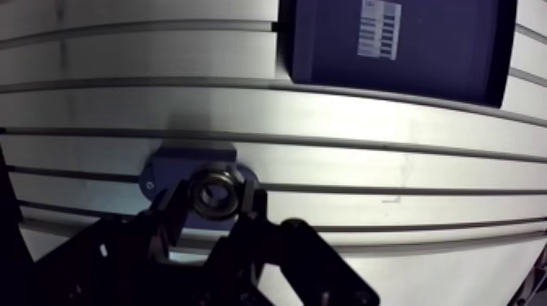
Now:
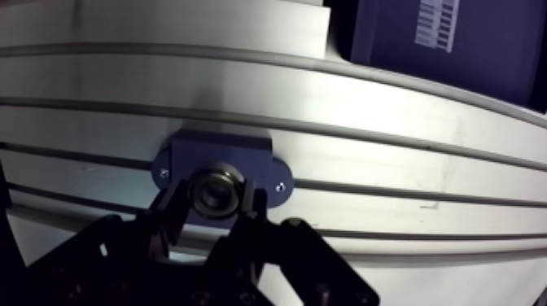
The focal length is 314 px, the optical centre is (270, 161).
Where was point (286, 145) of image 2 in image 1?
[250, 155]
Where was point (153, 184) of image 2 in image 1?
[142, 194]
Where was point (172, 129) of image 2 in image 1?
[154, 148]
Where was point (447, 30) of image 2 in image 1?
[390, 39]
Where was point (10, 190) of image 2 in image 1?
[21, 207]
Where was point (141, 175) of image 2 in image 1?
[131, 187]
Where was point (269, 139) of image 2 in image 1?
[234, 151]
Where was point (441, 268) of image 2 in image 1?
[411, 257]
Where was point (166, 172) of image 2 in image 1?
[151, 183]
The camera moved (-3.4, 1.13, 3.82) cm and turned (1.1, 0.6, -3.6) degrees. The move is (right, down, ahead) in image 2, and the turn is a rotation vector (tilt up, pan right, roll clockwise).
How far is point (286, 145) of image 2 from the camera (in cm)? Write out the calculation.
In image 1: (250, 155)
Lens distortion: small
Without the rotation = (250, 155) rotated by (-1.1, -0.6, 3.6) degrees = (247, 160)
Shift in x = 247 - 286 = -39 px
Pixels from centre = 247 - 270 = -23 px
Depth = (focal length * move right - pixels from centre * move ahead) / shift = (314 * (-3.4) - (-23) * 3.82) / (-39) = (-1067.6 - (-87.86)) / (-39) = -979.74 / (-39) = 25.1 cm
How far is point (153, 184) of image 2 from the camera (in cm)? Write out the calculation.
In image 1: (142, 194)
Lens distortion: too large to triangulate
Depth ~ 26.4 cm
